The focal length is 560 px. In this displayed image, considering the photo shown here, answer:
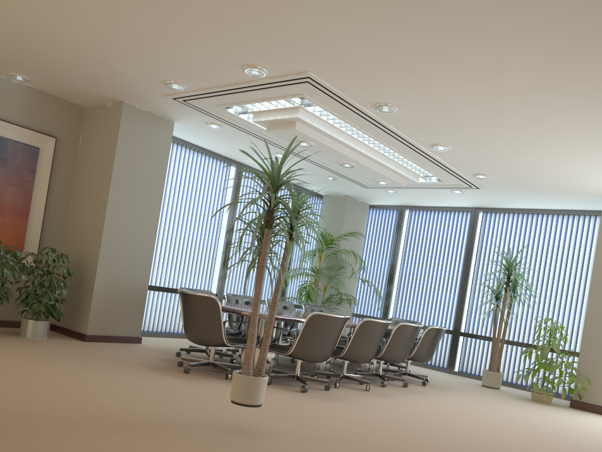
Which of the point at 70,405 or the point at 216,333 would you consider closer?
the point at 70,405

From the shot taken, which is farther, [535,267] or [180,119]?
[535,267]

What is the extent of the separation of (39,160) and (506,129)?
5.65 metres

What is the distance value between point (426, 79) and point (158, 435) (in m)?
3.69

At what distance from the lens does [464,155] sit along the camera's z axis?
281 inches

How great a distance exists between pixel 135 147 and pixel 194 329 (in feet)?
9.14

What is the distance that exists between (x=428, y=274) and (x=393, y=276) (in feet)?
2.29

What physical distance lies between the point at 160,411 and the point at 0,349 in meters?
2.41

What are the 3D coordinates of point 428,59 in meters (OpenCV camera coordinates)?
(1.03, -1.33, 4.68)

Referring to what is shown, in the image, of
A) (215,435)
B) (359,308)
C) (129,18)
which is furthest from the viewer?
(359,308)

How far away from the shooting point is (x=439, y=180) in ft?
28.5

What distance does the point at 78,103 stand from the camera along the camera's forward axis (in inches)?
300

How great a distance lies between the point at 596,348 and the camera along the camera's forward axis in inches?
304

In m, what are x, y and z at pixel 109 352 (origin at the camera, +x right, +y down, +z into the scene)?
(-2.20, 1.45, 6.28)

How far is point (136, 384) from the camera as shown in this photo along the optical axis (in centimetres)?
474

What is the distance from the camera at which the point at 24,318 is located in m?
6.57

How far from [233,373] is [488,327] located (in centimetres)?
708

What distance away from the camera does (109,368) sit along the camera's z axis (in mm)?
5315

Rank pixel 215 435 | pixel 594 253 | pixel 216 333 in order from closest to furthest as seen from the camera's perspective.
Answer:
1. pixel 215 435
2. pixel 216 333
3. pixel 594 253

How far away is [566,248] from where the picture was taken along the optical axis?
9.18 metres

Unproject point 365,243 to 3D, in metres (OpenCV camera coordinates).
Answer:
(1.35, 0.36, 11.71)

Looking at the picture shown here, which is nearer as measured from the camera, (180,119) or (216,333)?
(216,333)

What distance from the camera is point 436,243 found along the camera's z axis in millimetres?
10641
